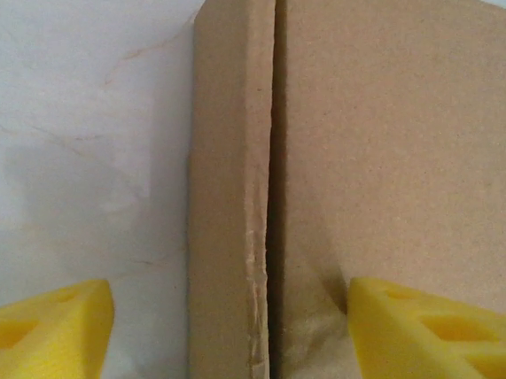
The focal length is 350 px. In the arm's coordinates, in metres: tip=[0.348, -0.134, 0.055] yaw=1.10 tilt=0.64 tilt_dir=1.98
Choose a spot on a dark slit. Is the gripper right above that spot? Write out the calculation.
Dark slit: at (275, 131)
Going straight down, the gripper lands at: (228, 295)
Offset right in the picture ≈ 0.008 m
Offset up in the picture ≈ 0.043 m
Picture right, in the arm's axes = (cos(yaw), sin(yaw)) = (cos(1.10), sin(1.10)) = (0.454, 0.891)
Picture up, in the arm's axes = (-sin(yaw), cos(yaw)) = (-0.891, 0.454)
Move = offset right * picture right + offset up * picture up = 0.008 * (0.454, 0.891) + 0.043 * (-0.891, 0.454) = (-0.035, 0.027) m
Target = tip + move = (0.348, -0.134) + (-0.035, 0.027) = (0.313, -0.107) m
Distance to move = sqrt((-0.035)^2 + 0.027^2) = 0.044 m
Lined up (within 0.02 m)? 0.044 >= 0.02, so no
